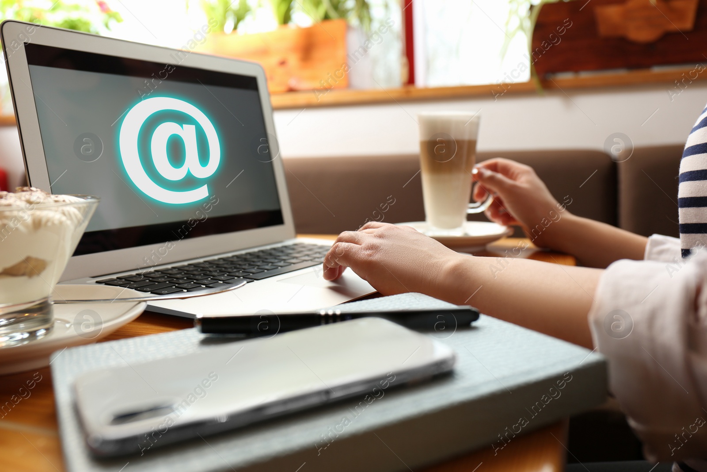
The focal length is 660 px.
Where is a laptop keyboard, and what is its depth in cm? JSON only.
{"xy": [223, 270], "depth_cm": 54.1}
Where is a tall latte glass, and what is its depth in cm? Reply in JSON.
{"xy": [449, 170], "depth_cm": 68.0}
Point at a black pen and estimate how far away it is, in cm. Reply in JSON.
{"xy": [336, 316], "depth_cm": 36.3}
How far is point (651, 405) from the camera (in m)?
0.34
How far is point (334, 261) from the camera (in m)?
0.49
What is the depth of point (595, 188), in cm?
89.8
